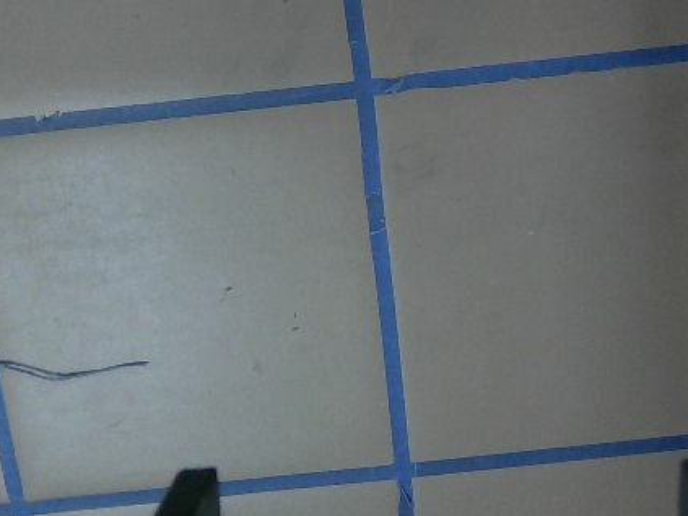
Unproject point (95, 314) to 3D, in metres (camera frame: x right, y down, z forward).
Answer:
(-0.151, 0.034, 0.472)

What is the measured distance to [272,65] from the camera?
1.414 ft

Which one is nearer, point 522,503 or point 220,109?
point 220,109

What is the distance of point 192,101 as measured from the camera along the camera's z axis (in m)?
0.438

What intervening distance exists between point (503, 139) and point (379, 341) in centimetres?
14.3

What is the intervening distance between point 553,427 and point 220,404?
209mm

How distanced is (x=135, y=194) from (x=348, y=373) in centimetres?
16.8

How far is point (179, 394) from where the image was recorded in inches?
18.99

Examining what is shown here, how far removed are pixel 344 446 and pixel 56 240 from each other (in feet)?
0.709

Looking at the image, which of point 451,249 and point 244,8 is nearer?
point 244,8

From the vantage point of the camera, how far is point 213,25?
0.427 m

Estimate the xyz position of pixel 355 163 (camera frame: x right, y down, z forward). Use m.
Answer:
(0.007, -0.055, 0.442)

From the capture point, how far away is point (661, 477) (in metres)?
0.481

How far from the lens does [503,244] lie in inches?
17.70

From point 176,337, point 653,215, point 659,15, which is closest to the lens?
point 659,15

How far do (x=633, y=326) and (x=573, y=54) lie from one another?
0.169m

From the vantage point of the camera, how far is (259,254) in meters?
0.458

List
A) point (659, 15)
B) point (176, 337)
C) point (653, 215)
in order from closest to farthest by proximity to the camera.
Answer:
point (659, 15) → point (653, 215) → point (176, 337)

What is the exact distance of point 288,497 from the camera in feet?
1.627

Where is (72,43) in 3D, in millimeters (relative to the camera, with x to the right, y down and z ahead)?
(-155, -122, 434)

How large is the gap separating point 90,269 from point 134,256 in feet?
0.091

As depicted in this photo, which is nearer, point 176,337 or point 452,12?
point 452,12

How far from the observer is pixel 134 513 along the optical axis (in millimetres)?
503
